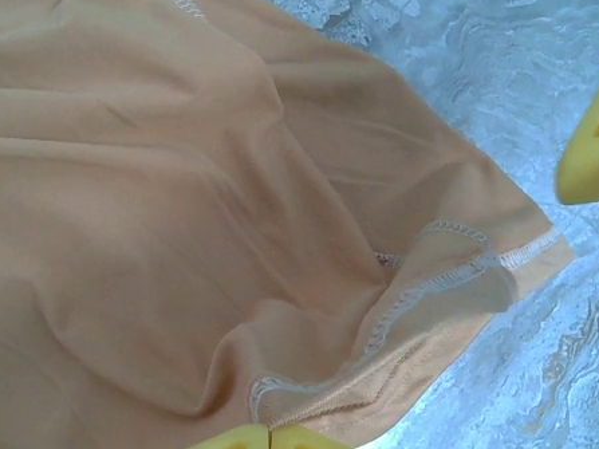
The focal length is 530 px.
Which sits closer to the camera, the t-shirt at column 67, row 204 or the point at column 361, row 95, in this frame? That's the t-shirt at column 67, row 204.
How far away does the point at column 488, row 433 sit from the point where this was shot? It's 224 mm away.
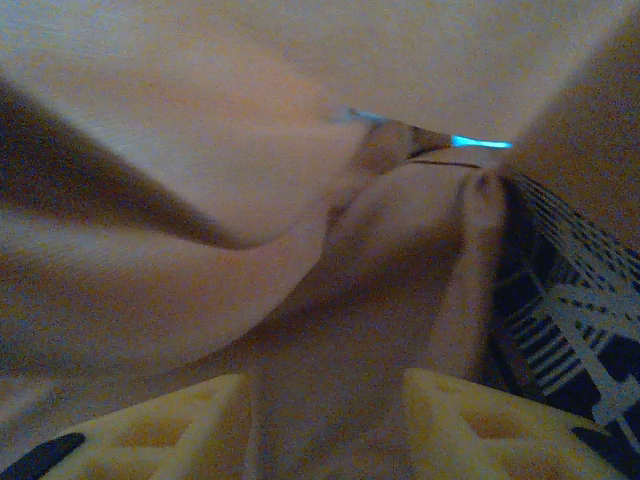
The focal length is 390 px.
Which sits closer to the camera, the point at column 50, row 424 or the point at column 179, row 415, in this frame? That's the point at column 179, row 415.
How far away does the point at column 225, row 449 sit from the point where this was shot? It's 74 mm away.
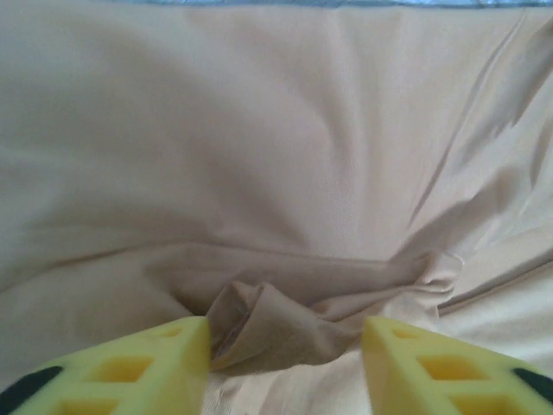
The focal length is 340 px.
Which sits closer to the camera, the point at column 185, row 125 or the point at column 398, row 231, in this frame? That's the point at column 185, row 125.
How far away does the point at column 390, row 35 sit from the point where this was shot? It's 135 mm away.
